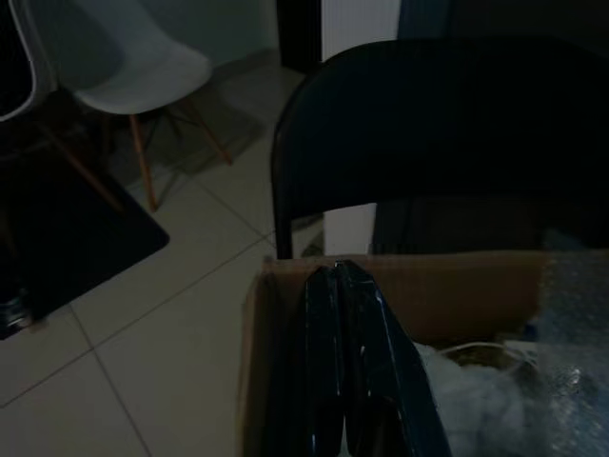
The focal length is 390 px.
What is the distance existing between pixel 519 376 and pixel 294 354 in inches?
13.99

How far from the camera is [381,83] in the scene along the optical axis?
0.411 metres

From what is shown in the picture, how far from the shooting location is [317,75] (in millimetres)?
406

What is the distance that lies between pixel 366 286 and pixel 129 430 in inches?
36.47

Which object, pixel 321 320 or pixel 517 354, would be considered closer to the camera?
pixel 321 320

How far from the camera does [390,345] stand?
0.072m

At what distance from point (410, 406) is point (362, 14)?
22.96 inches

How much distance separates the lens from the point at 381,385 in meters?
0.066

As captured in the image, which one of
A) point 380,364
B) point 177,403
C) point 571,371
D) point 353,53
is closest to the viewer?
point 380,364

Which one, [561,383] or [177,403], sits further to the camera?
[177,403]

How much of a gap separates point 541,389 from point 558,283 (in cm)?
9.4

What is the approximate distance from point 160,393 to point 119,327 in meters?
0.217

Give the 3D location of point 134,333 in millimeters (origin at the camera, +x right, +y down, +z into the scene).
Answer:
(-430, 261, 954)

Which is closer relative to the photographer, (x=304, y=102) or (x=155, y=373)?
(x=304, y=102)

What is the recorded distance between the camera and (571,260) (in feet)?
1.167

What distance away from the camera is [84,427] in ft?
2.698

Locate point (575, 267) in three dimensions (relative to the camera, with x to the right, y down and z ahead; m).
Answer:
(0.239, 0.036, 0.349)

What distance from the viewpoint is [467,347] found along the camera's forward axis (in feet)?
1.336

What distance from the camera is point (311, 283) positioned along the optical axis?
0.298 ft

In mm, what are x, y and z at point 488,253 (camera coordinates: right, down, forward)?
(175, 26, 380)

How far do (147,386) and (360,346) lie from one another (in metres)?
0.943

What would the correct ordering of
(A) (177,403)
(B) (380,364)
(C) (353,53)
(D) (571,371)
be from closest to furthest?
(B) (380,364) < (D) (571,371) < (C) (353,53) < (A) (177,403)

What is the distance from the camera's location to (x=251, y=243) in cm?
112.3
